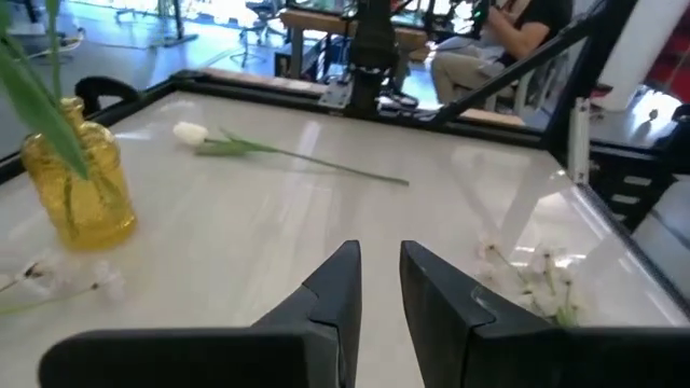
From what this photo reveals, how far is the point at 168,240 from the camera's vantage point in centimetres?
33.7

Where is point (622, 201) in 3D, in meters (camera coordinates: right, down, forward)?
(0.553, 0.007, 0.696)

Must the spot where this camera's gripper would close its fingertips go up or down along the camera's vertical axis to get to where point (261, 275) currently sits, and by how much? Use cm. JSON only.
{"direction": "down", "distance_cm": 5.2}

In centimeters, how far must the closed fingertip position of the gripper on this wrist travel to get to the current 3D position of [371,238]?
27.5

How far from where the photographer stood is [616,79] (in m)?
3.765

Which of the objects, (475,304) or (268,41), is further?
(268,41)

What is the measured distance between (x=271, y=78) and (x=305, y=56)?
4.180ft

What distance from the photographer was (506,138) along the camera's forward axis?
0.663 m

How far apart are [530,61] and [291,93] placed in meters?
0.436

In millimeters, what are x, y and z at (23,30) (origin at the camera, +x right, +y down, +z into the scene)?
(-2739, -1405, 2919)

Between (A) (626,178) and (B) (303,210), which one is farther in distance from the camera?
(A) (626,178)

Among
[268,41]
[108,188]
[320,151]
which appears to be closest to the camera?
[108,188]

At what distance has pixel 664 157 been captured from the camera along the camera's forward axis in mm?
658

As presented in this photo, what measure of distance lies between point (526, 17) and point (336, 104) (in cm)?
172.0

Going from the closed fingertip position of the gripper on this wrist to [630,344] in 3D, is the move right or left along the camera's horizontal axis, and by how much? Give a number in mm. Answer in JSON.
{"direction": "right", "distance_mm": 18}

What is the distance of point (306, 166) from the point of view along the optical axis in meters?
0.491

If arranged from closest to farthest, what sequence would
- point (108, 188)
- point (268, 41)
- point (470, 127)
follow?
point (108, 188), point (470, 127), point (268, 41)

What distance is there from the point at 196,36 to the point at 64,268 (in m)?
4.456

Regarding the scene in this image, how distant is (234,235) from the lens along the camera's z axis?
356mm

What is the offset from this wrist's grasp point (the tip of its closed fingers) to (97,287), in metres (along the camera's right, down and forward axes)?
(-0.203, 0.050, 0.156)

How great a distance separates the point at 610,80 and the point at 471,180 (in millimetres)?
4407

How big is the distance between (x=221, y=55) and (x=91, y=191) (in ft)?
12.162

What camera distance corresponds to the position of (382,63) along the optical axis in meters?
0.597

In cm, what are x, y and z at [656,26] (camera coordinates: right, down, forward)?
(311.2, -173.0, 349.8)

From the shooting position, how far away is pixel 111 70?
9.234 ft

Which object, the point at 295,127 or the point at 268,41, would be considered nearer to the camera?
the point at 295,127

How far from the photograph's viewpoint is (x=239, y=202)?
0.404m
